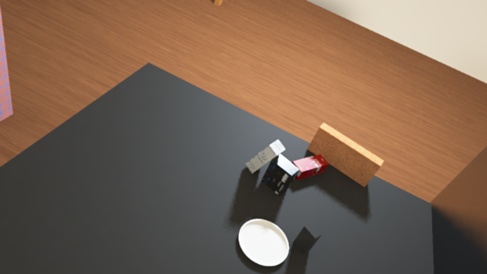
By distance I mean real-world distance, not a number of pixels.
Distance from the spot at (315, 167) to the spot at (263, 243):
34.3 cm
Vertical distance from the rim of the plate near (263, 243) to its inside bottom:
0.8 cm
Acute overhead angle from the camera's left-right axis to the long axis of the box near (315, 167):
32 deg
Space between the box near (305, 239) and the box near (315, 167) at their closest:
22.0 cm
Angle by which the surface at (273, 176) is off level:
90 deg
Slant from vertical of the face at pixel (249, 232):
88 deg
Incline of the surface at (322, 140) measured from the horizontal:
90 deg
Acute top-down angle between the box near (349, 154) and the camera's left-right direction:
33 deg
